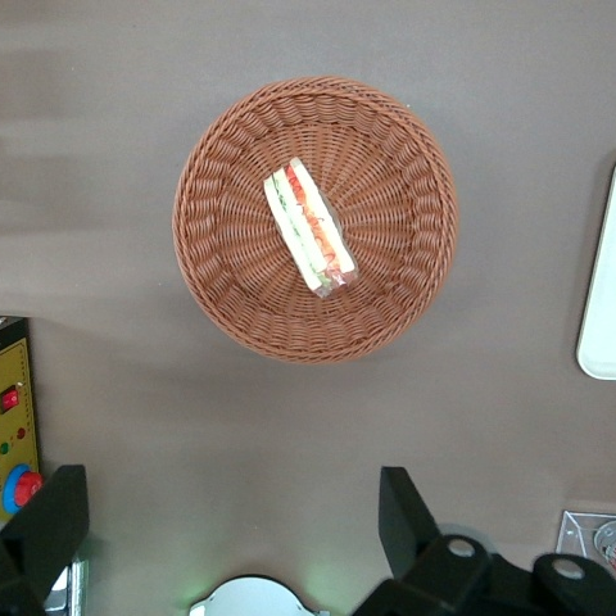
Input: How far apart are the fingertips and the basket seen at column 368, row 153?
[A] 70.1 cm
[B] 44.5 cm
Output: [B] 44.5 cm
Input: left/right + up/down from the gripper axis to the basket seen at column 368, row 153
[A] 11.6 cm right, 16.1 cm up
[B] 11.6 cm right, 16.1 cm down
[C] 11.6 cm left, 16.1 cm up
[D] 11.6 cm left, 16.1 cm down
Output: [A] 11.6 cm right, 16.1 cm up
